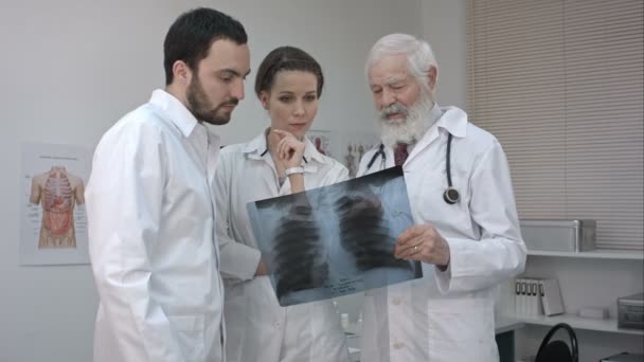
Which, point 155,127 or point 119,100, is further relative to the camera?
point 119,100

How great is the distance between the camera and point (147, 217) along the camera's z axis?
1521 millimetres

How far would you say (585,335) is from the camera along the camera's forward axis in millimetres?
4609

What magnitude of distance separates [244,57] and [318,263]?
549 millimetres

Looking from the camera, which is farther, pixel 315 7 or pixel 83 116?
pixel 315 7

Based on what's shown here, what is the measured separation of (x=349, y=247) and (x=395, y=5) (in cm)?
346

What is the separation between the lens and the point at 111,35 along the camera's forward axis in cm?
324

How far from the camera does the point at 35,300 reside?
2955 mm

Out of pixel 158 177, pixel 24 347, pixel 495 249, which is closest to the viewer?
pixel 158 177

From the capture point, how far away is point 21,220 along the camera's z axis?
2904mm

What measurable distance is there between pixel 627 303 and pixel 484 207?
103 inches

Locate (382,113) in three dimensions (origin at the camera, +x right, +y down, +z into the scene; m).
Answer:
(0.18, -0.19, 2.11)

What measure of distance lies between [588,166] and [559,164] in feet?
0.61

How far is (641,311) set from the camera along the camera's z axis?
405 centimetres

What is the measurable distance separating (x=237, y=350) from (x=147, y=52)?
181 cm

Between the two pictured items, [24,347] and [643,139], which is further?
[643,139]

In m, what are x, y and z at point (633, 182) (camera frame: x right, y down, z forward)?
(1.89, 0.01, 4.43)

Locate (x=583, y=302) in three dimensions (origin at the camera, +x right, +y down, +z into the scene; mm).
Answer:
(1657, 770, 4641)

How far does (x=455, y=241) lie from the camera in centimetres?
185

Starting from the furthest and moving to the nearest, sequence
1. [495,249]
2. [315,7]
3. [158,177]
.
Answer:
[315,7]
[495,249]
[158,177]

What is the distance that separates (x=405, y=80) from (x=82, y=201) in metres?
1.68

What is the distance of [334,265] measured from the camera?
187 cm

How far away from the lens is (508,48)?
498 cm
